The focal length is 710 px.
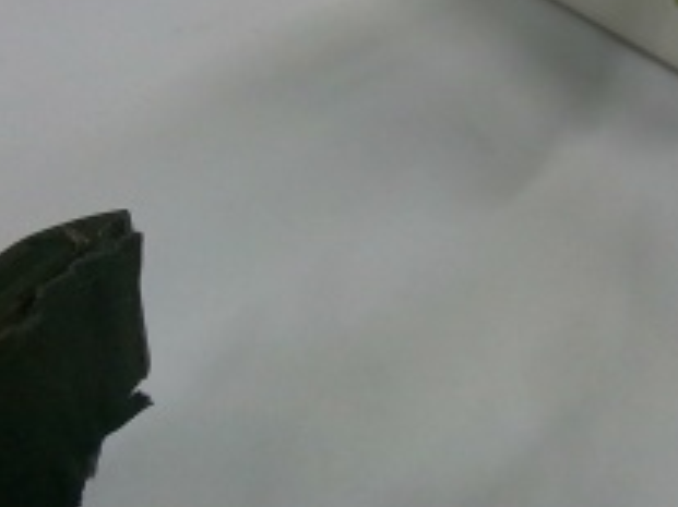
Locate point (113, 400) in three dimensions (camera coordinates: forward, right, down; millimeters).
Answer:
(85, -25, 17)

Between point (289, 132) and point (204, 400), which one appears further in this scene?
point (289, 132)

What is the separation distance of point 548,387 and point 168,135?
0.536ft

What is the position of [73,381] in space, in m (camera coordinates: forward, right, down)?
(0.078, -0.027, 0.013)

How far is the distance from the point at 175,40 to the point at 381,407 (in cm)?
18.5

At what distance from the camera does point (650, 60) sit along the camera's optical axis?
11.95 inches

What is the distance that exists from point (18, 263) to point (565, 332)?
0.18m

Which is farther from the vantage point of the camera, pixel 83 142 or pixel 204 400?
pixel 83 142

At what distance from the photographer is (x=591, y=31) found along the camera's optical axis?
31.5 centimetres

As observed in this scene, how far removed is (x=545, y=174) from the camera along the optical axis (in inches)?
10.29

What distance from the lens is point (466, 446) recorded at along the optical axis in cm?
20.1

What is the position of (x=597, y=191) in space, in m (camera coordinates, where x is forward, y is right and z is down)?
(0.257, 0.097, -0.023)

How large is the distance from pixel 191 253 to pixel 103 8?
145 millimetres

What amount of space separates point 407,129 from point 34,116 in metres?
0.14

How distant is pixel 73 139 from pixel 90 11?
8.0 centimetres

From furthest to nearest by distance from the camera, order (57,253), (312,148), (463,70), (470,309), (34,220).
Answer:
(463,70)
(312,148)
(34,220)
(470,309)
(57,253)

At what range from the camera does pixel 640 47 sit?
0.989 ft

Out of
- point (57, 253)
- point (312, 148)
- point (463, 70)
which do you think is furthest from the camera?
point (463, 70)

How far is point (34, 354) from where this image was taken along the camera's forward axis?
72 mm

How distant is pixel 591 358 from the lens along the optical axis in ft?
0.71

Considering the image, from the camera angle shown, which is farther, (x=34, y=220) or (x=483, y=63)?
(x=483, y=63)

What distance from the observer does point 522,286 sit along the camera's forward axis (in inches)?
9.15

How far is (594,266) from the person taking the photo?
0.778 ft
